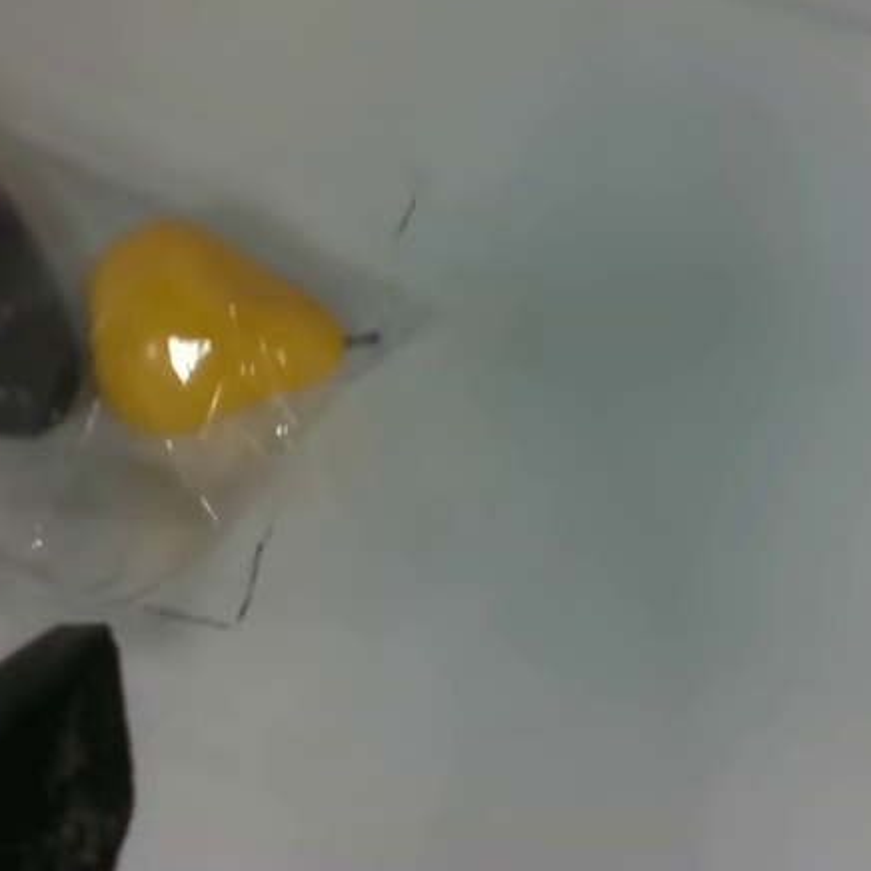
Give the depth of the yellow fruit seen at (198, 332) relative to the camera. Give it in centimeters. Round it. 45 cm
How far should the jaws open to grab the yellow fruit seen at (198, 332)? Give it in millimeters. 76 mm
